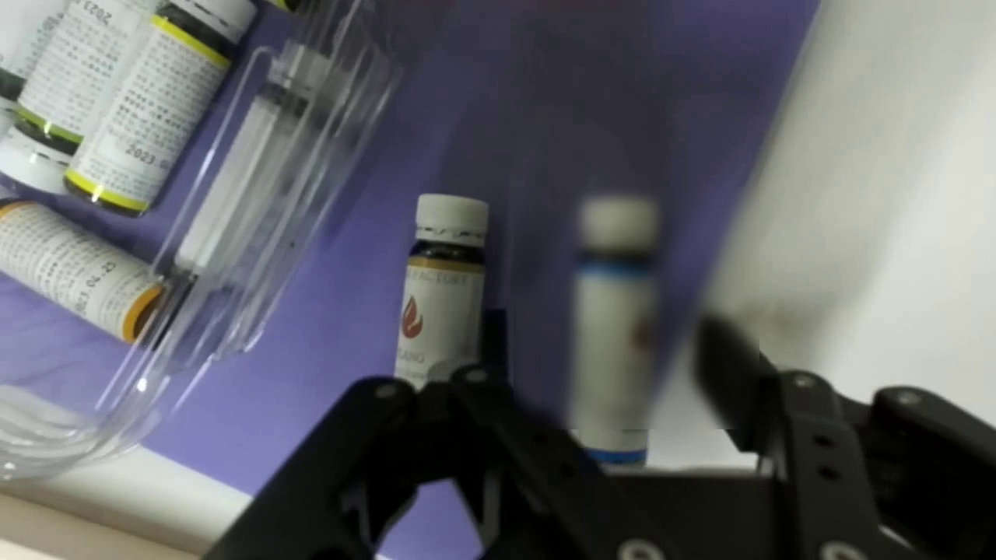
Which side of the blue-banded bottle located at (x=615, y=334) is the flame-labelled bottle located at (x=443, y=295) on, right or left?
left
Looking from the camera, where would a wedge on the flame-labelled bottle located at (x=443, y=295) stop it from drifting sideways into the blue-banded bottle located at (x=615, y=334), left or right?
right
